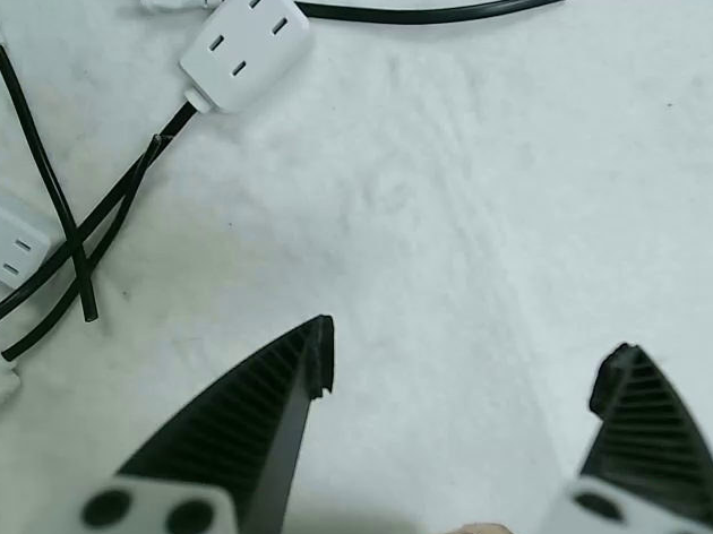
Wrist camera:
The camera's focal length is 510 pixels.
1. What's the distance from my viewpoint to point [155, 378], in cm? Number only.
24.8
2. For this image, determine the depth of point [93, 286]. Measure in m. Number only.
0.233
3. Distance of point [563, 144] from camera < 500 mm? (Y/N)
Y
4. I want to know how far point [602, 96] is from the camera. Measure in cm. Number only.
20.1
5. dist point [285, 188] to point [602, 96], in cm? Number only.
13.2
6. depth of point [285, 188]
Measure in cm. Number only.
22.3
